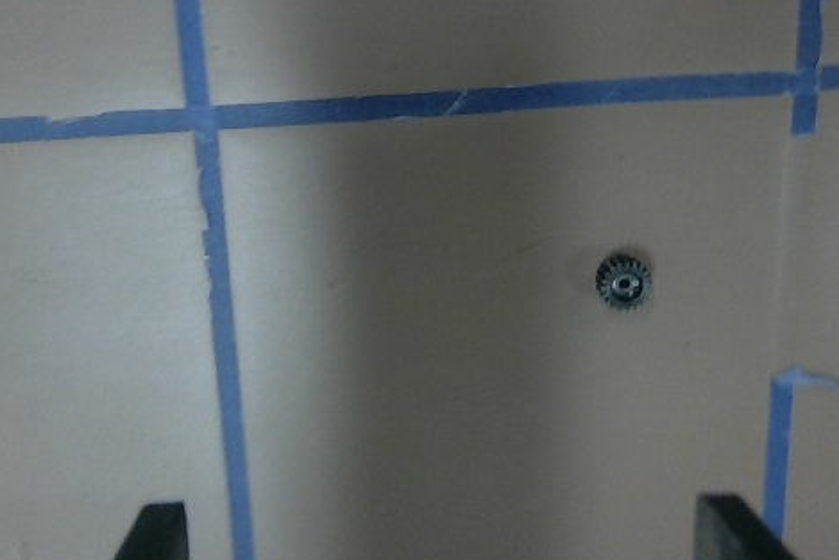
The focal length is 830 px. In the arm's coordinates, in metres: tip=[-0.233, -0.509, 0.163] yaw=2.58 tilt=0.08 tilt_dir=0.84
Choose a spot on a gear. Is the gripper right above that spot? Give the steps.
Gear: pixel (623, 276)
Spot straight below the gripper: (410, 264)
Offset right in the image ≈ 0.089 m
Offset up in the image ≈ -0.006 m
Image right, in the arm's axes = (cos(yaw), sin(yaw)) = (cos(2.58), sin(2.58)) = (-0.846, 0.533)
Image up, in the arm's axes = (-sin(yaw), cos(yaw)) = (-0.533, -0.846)
Move = offset right × image right + offset up × image up = 0.089 × (-0.846, 0.533) + (-0.006) × (-0.533, -0.846) = (-0.072, 0.053) m
Target = tip + move = (-0.233, -0.509) + (-0.072, 0.053) = (-0.305, -0.456) m
Length of the move = √((-0.072)² + 0.053²) = 0.089 m
Lined up (within 0.02 m)? 0.089 ≥ 0.02, so no
